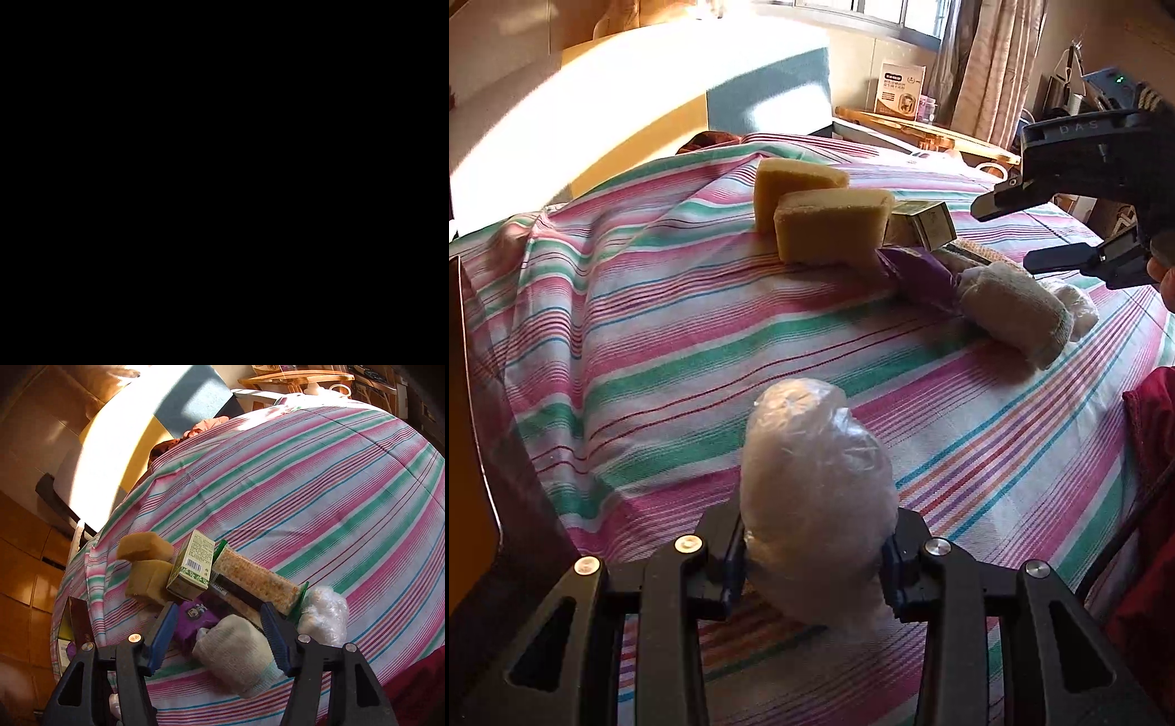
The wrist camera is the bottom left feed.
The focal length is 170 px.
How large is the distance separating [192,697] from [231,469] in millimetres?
332

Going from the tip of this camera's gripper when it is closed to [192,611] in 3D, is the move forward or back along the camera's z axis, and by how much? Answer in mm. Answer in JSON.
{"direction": "forward", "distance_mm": 32}

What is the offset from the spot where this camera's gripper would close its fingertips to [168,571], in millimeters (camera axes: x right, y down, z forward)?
(-55, -23, 44)

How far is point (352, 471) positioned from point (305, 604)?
0.200m

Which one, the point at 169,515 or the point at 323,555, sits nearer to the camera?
the point at 323,555

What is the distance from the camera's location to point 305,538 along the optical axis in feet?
0.540

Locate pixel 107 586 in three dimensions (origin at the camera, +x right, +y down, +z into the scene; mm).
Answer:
(-222, 56, 286)

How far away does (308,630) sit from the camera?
105 mm

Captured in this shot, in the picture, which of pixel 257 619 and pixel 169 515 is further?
pixel 169 515

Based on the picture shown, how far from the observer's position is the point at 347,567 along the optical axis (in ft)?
0.433

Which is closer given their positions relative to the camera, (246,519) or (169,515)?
(246,519)

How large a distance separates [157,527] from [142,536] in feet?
0.298

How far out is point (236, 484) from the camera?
240 millimetres

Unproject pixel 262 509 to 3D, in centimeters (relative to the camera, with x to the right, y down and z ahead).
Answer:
(5.5, -6.2, 20.3)

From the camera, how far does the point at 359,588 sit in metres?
0.119

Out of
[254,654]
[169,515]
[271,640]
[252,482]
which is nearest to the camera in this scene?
[271,640]

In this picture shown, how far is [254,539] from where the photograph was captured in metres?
0.193

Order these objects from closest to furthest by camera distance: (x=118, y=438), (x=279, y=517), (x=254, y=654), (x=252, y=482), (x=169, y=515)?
1. (x=254, y=654)
2. (x=279, y=517)
3. (x=252, y=482)
4. (x=169, y=515)
5. (x=118, y=438)

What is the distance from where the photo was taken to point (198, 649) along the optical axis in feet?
0.422

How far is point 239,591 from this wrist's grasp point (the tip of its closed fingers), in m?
0.029

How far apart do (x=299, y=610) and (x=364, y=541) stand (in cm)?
10.5

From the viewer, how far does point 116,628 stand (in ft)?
0.777

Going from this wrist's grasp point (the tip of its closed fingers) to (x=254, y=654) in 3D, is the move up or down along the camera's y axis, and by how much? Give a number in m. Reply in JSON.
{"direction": "down", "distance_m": 0.033}

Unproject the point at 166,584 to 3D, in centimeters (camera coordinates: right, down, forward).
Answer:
(-5.5, 2.6, 17.1)

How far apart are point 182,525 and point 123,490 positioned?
0.788 metres

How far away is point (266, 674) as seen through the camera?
99 mm

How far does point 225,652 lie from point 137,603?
0.177 meters
